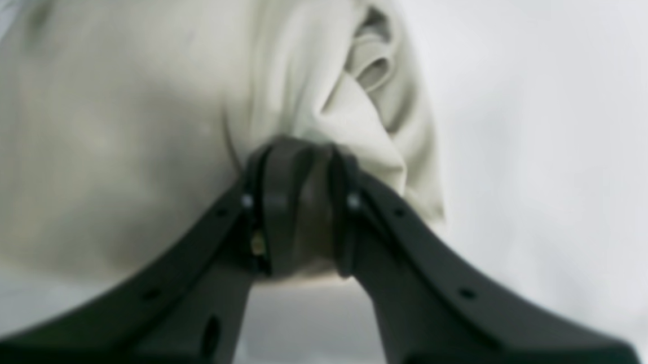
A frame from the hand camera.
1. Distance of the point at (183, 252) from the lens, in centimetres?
6.7 centimetres
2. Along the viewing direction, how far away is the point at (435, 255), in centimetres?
6.7 centimetres
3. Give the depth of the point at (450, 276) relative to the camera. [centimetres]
6.2 centimetres
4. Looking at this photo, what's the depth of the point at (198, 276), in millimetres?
61 millimetres
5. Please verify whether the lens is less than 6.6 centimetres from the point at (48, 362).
Yes
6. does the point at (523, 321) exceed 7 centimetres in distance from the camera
No
